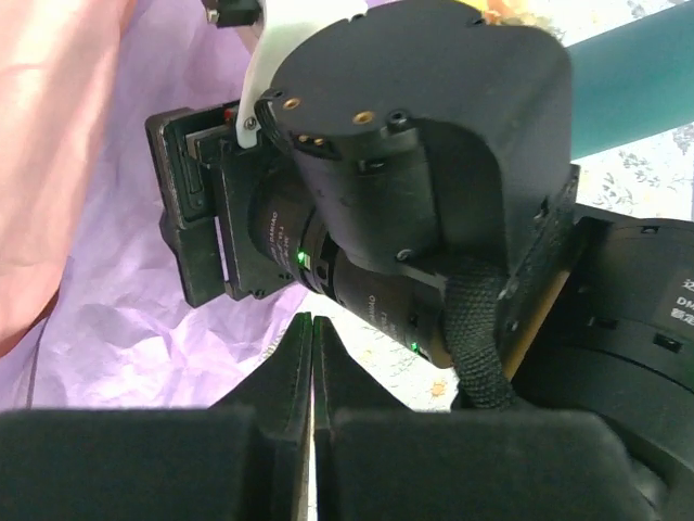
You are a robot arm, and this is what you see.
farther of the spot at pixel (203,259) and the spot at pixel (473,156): spot at pixel (203,259)
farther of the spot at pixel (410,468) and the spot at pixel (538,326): spot at pixel (538,326)
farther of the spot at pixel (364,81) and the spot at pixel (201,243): spot at pixel (201,243)
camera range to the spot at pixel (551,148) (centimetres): 11.3
